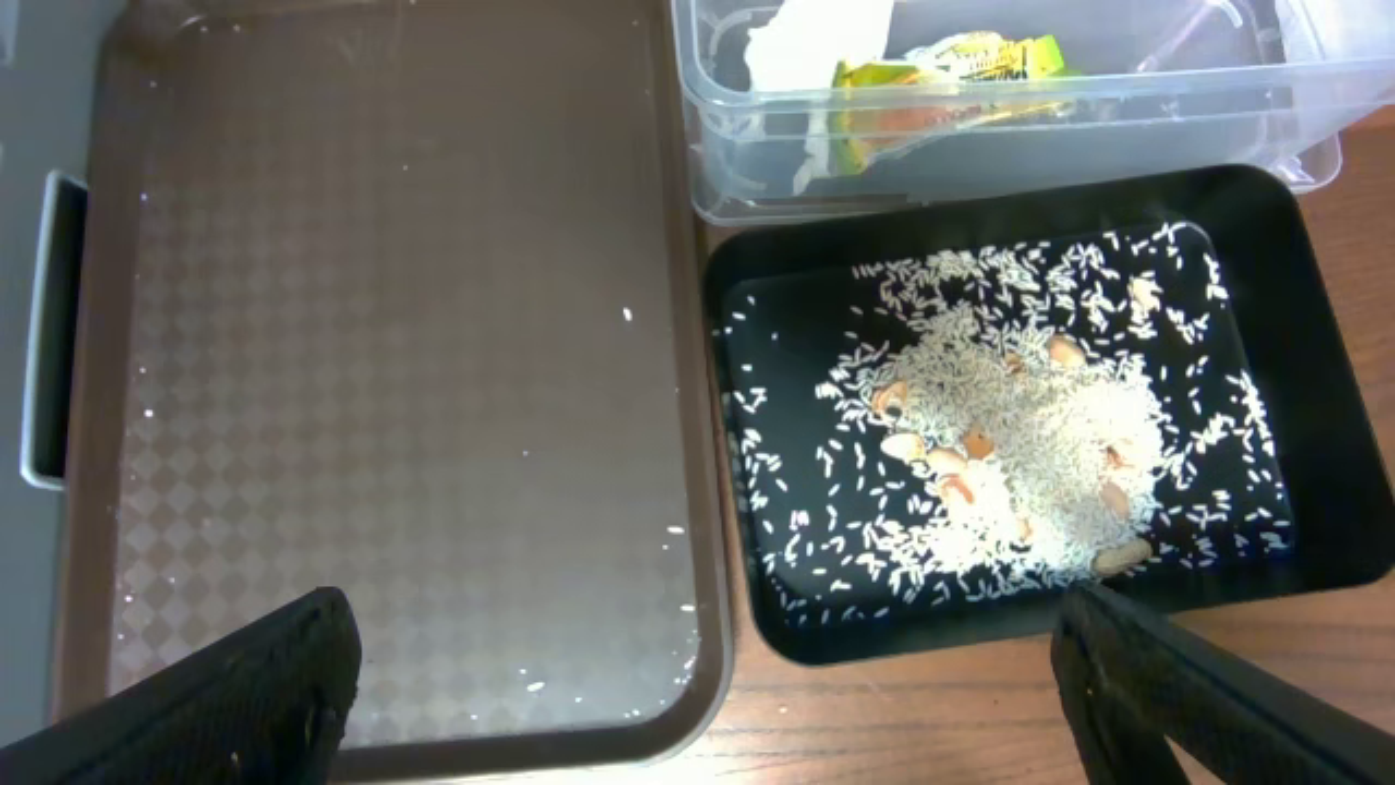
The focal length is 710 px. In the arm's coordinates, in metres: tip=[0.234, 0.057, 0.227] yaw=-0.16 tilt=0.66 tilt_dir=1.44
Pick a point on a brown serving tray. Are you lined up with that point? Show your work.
Brown serving tray: at (393, 328)
Where the gripper would land if it went straight down: (705, 582)
Offset right in the image ≈ -0.154 m
Offset up in the image ≈ 0.120 m
Image right, in the arm's axes = (cos(yaw), sin(yaw)) = (cos(-0.16), sin(-0.16)) = (0.987, -0.159)
Image up, in the arm's axes = (-sin(yaw), cos(yaw)) = (0.159, 0.987)
Move = offset right * image right + offset up * image up = -0.154 * (0.987, -0.159) + 0.120 * (0.159, 0.987) = (-0.133, 0.143) m
Goal = tip + move = (0.234, 0.057) + (-0.133, 0.143) = (0.101, 0.200) m
Distance to move = sqrt((-0.133)^2 + 0.143^2) = 0.195 m
Lined up (within 0.02 m)? 0.195 >= 0.02, so no
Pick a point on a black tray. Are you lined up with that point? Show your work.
Black tray: at (724, 437)
Where the gripper would land if it went straight down: (705, 582)
Offset right in the image ≈ 0.009 m
Offset up in the image ≈ 0.065 m
Image right, in the arm's axes = (cos(yaw), sin(yaw)) = (cos(-0.16), sin(-0.16)) = (0.987, -0.159)
Image up, in the arm's axes = (-sin(yaw), cos(yaw)) = (0.159, 0.987)
Move = offset right * image right + offset up * image up = 0.009 * (0.987, -0.159) + 0.065 * (0.159, 0.987) = (0.019, 0.063) m
Goal = tip + move = (0.234, 0.057) + (0.019, 0.063) = (0.253, 0.120) m
Distance to move = sqrt(0.019^2 + 0.063^2) = 0.066 m
Lined up (within 0.02 m)? 0.066 >= 0.02, so no
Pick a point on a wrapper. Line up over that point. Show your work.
Wrapper: at (960, 62)
Where the gripper would land if it went straight down: (705, 582)
Offset right in the image ≈ 0.123 m
Offset up in the image ≈ 0.246 m
Image right, in the arm's axes = (cos(yaw), sin(yaw)) = (cos(-0.16), sin(-0.16)) = (0.987, -0.159)
Image up, in the arm's axes = (-sin(yaw), cos(yaw)) = (0.159, 0.987)
Move = offset right * image right + offset up * image up = 0.123 * (0.987, -0.159) + 0.246 * (0.159, 0.987) = (0.161, 0.223) m
Goal = tip + move = (0.234, 0.057) + (0.161, 0.223) = (0.395, 0.280) m
Distance to move = sqrt(0.161^2 + 0.223^2) = 0.275 m
Lined up before moving (within 0.02 m)? 0.275 >= 0.02, so no
